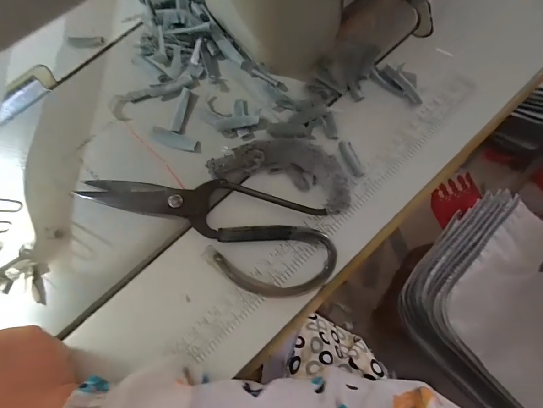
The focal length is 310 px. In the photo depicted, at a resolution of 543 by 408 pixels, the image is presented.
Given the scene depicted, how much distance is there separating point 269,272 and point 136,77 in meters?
0.20

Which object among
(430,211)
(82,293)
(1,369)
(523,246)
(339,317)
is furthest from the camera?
(430,211)

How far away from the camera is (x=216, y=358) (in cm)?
21.3

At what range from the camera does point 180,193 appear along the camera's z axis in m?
0.23

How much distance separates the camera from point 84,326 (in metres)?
0.22

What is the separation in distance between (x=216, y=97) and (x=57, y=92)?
0.14m

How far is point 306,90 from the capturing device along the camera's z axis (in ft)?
0.85

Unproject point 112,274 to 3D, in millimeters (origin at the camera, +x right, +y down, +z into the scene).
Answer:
(-118, 53, 229)

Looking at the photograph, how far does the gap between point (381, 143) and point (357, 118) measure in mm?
29

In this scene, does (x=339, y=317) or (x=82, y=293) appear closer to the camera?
(x=82, y=293)

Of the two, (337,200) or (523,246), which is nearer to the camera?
(337,200)

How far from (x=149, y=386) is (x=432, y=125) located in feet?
0.89

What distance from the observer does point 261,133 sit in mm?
256

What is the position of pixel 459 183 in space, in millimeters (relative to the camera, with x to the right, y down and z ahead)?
(608, -66, 993)

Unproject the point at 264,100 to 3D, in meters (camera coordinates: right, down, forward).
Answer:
(-0.006, -0.087, 0.260)

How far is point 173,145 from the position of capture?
253mm

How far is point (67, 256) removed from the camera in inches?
9.19

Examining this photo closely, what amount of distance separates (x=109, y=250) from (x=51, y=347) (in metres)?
0.07

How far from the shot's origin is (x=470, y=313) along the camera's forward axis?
1.505 ft

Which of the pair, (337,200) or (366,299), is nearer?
(337,200)

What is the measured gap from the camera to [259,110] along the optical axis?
259 mm

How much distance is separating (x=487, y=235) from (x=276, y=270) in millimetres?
418

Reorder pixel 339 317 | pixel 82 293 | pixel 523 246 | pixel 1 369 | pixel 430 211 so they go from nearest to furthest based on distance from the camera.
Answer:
1. pixel 1 369
2. pixel 82 293
3. pixel 523 246
4. pixel 339 317
5. pixel 430 211
